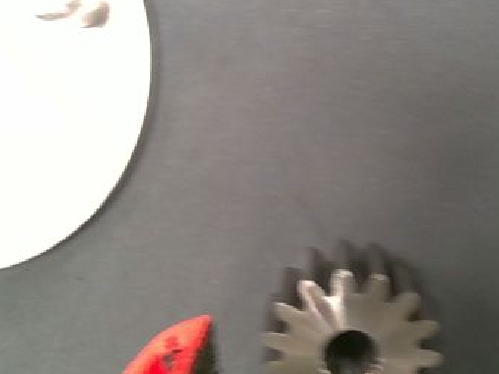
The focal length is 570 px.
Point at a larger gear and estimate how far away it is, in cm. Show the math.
Position in the image: (352, 360)
Edge pixels: (280, 357), (421, 344)
Size in the image = √((421 - 280)² + (357 - 344)²) = 142 px
True size ≈ 3.9 cm
Distance = focal length × true size / size in the image = 570 × 3.9 / 142 = 15.7 cm
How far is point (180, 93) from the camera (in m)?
0.170
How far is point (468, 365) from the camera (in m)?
0.191
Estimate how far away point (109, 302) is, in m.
0.184
